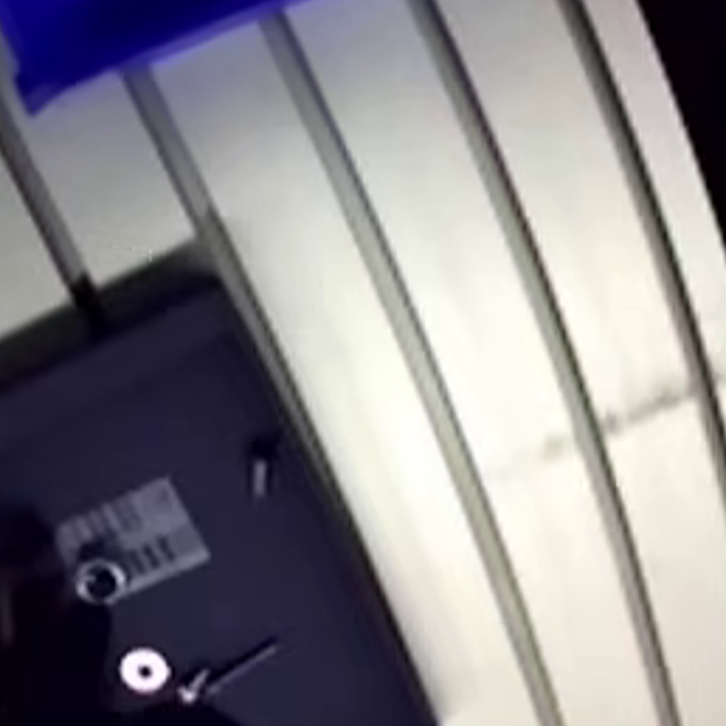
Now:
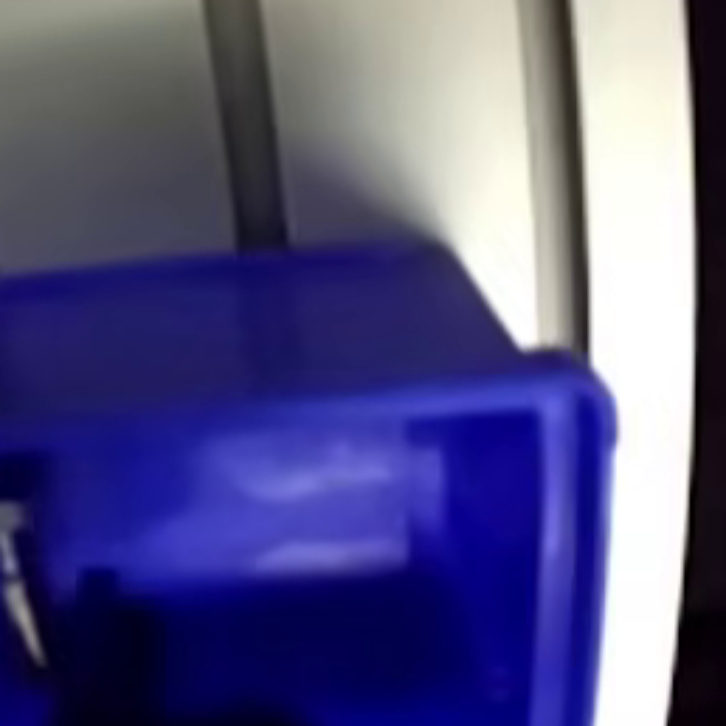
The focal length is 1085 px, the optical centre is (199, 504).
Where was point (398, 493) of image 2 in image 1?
out of view
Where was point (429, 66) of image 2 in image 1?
out of view
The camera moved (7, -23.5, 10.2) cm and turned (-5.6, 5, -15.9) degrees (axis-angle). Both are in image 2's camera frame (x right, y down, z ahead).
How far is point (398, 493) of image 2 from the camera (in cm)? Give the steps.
Match in image 1: out of view, so can't triangulate
Depth ≈ 19.0 cm
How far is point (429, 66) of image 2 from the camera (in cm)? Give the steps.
Match in image 1: out of view, so can't triangulate
Depth ≈ 16.0 cm
